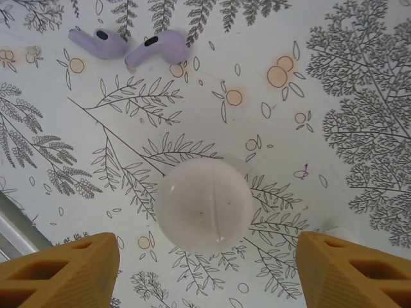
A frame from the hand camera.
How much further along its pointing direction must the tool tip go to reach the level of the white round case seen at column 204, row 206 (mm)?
43

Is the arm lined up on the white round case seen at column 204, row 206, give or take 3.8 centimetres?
Yes.

